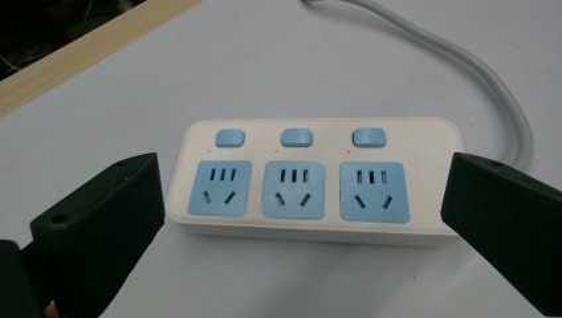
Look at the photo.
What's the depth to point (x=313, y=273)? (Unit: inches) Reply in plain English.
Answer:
In camera coordinates, point (x=313, y=273) has a depth of 6.5 inches.
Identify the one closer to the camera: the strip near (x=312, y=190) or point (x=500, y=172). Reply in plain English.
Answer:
Between the strip near (x=312, y=190) and point (x=500, y=172), the one more in the foreground is point (x=500, y=172).
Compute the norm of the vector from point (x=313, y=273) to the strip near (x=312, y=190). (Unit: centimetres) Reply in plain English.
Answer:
The direct distance between point (x=313, y=273) and the strip near (x=312, y=190) works out to 4.9 centimetres.
